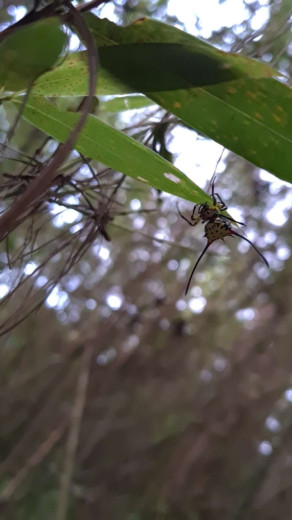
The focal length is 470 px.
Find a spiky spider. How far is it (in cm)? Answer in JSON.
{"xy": [215, 226], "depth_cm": 15.0}
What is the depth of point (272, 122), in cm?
11.0
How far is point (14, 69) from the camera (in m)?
0.096
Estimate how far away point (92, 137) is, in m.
0.113
